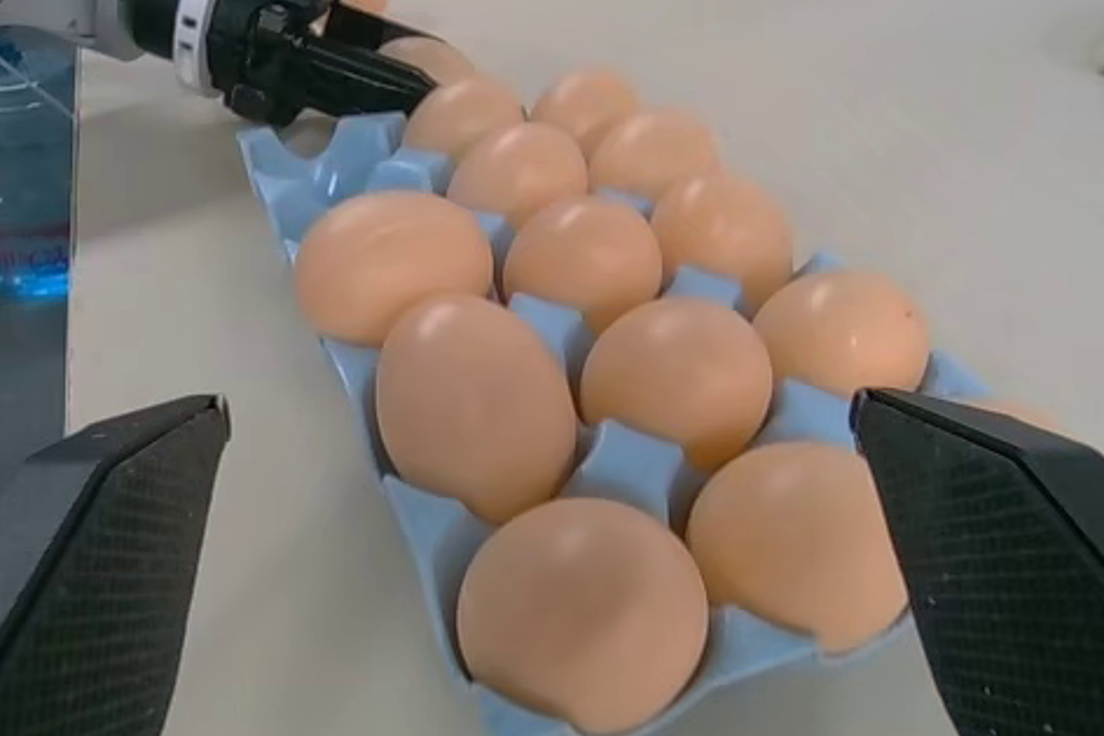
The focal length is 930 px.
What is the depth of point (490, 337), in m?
0.193
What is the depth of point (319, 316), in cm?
21.7
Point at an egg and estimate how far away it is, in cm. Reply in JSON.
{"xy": [583, 615], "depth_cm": 15.0}
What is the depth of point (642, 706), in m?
0.151
